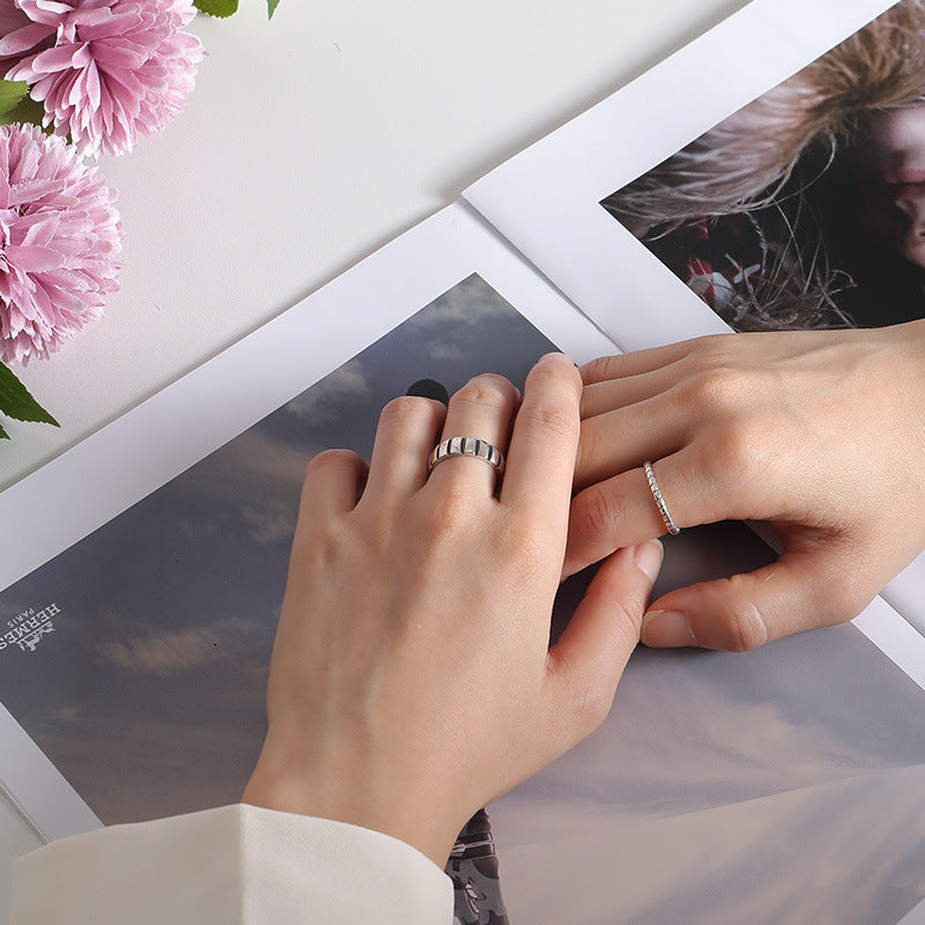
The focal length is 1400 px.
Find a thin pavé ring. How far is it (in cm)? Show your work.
Location: (660, 501)
Edge pixels: (645, 464), (675, 535)
Size in pixels = √((675 − 645)² + (535 − 464)²) = 77 px
Actual size ≈ 2.0 cm
Distance from the camera = focal length × actual size ÷ size in pixels = 1400 × 2.0 ÷ 77 = 36.4 cm
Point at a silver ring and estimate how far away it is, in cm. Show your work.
Location: (467, 450)
Edge pixels: (433, 450), (503, 454)
Size in pixels = √((503 − 433)² + (454 − 450)²) = 70 px
Actual size ≈ 1.8 cm
Distance from the camera = focal length × actual size ÷ size in pixels = 1400 × 1.8 ÷ 70 = 36.0 cm
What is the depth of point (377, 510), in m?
0.36
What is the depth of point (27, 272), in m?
0.36
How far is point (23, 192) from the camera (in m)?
0.35
